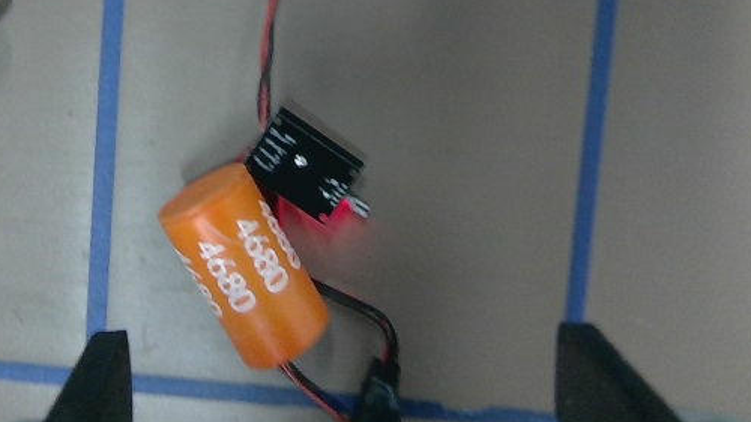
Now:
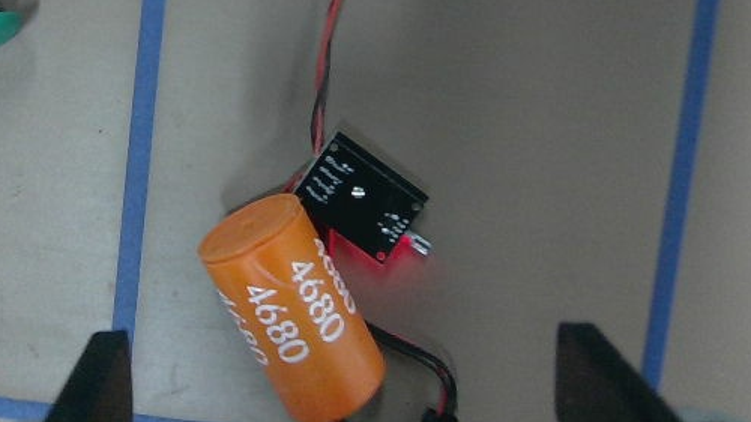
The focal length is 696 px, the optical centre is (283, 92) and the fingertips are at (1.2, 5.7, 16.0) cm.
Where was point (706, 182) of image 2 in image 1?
[616, 144]
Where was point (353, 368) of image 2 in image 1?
[298, 317]
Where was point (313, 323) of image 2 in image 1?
[258, 275]
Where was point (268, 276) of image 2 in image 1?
[217, 233]
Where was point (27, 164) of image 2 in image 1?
[7, 146]
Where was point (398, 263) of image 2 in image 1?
[340, 224]
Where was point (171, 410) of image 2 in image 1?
[144, 367]
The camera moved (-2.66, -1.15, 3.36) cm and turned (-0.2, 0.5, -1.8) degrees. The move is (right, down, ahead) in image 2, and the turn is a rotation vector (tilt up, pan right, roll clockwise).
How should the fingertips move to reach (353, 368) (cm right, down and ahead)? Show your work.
Same point in image 1: (298, 317)
Lens distortion: small
Corrected for the turn = (298, 317) rotated by (0.2, -0.5, 1.8) degrees = (285, 315)
Shift in x = 285 - 353 = -68 px
Pixels from centre = 285 - 283 = 2 px
Depth = (focal length * move right - pixels from centre * move ahead) / shift = (696 * (-2.66) - 2 * 3.36) / (-68) = (-1851.36 - 6.72) / (-68) = -1858.08 / (-68) = 27.3 cm
Right of the camera = (x - centre x) * depth / focal length = (353 - 283) * 27.3 / 696 = 2.7 cm
Down from the camera = (y - centre y) * depth / focal length = (368 - 92) * 27.3 / 696 = 10.8 cm
Offset = (right, down, depth) - fingertips = (2.7, 10.8, 27.3) - (1.2, 5.7, 16.0) = (1.5, 5.1, 11.3) cm
Between the fingers? no
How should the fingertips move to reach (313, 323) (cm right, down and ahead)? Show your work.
Same point in image 1: (258, 275)
Lens distortion: small
Corrected for the turn = (258, 275) rotated by (0.2, -0.5, 1.8) degrees = (246, 272)
Shift in x = 246 - 313 = -67 px
Pixels from centre = 246 - 283 = -37 px
Depth = (focal length * move right - pixels from centre * move ahead) / shift = (696 * (-2.66) - (-37) * 3.36) / (-67) = (-1851.36 - (-124.32)) / (-67) = -1727.04 / (-67) = 25.8 cm
Right of the camera = (x - centre x) * depth / focal length = (313 - 283) * 25.8 / 696 = 1.1 cm
Down from the camera = (y - centre y) * depth / focal length = (323 - 92) * 25.8 / 696 = 8.6 cm
Offset = (right, down, depth) - fingertips = (1.1, 8.6, 25.8) - (1.2, 5.7, 16.0) = (-0.1, 2.9, 9.8) cm
Between the fingers? no
